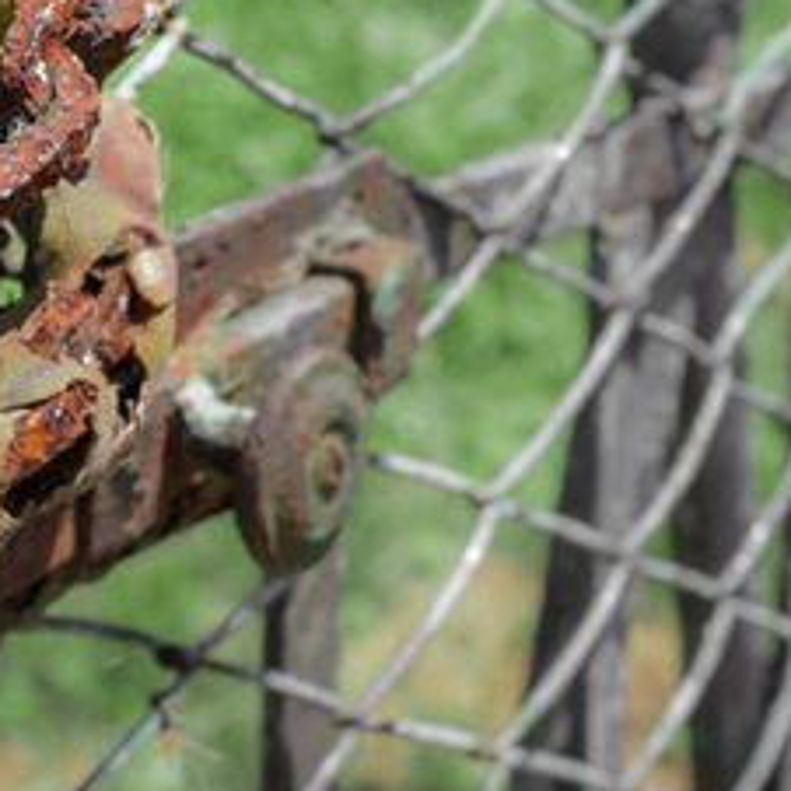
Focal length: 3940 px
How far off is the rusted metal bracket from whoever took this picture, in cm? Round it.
89 centimeters
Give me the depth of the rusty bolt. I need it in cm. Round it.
89 centimeters
